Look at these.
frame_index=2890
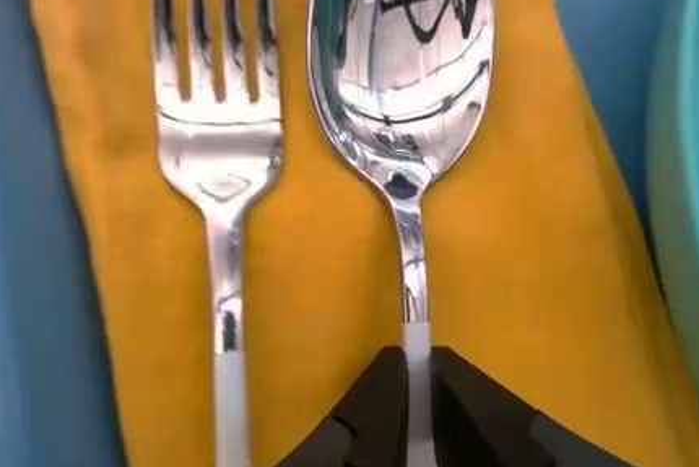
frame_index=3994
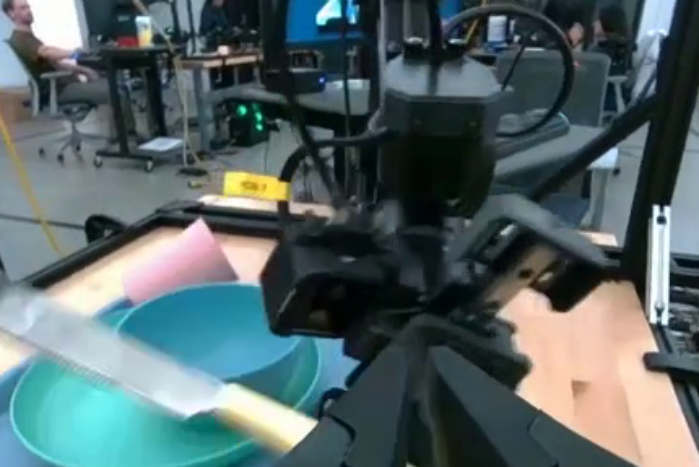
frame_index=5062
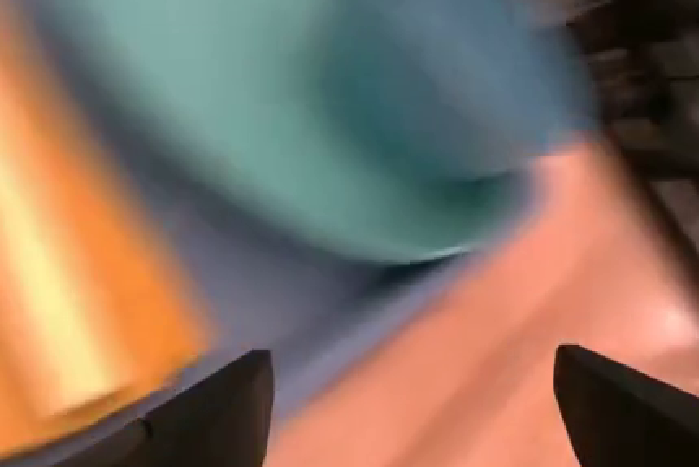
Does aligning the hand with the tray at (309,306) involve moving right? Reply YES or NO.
NO

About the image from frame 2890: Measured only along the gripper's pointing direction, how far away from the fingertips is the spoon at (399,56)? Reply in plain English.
The along-axis distance from the fingertips to the spoon at (399,56) works out to 1.1 inches.

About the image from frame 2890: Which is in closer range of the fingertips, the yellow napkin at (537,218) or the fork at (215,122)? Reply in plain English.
Given the yellow napkin at (537,218) and the fork at (215,122), the closer one to the gripper is the yellow napkin.

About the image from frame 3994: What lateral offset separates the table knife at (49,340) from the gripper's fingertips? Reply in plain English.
Measured left/right from the fingertips, the table knife at (49,340) sits 4.1 inches left.

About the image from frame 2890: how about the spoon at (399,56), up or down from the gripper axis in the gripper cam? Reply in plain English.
To line up on the spoon at (399,56), the camera view shows the gripper should go up.

